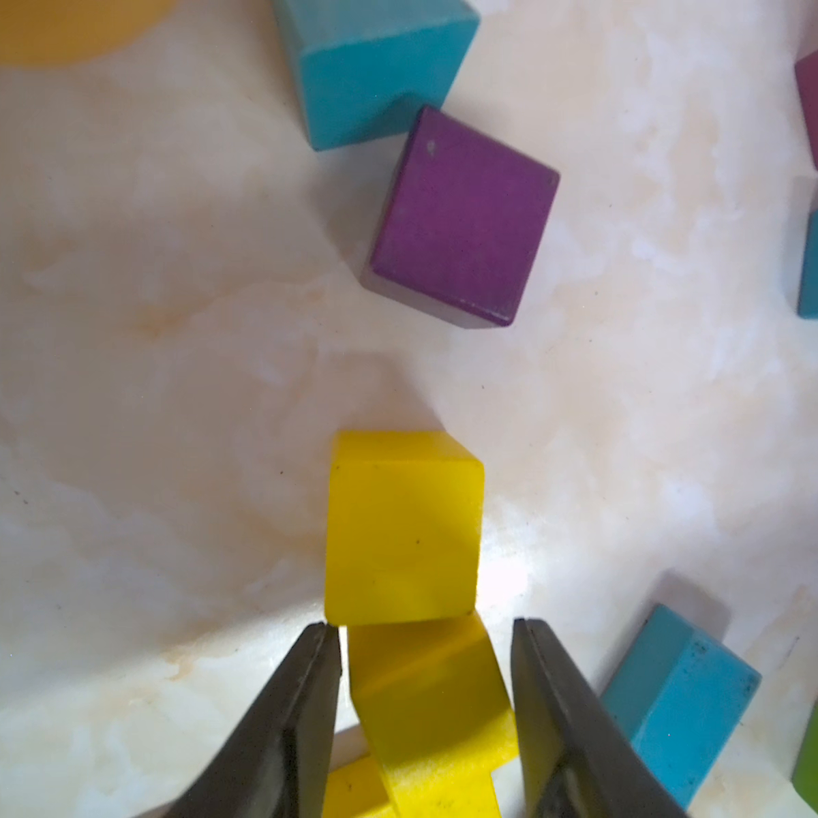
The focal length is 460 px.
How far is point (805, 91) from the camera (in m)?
0.127
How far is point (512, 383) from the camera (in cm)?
12.1
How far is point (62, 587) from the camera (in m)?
0.104
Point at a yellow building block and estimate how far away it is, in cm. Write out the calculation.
Pixel: (404, 478)
Endpoints: (327, 527), (480, 532)
Apparent size = sqrt((480 - 327)**2 + (532 - 527)**2) = 153 px
Actual size ~ 3.0 cm
Distance = focal length * actual size / apparent size = 460 * 3.0 / 153 = 9.0 cm
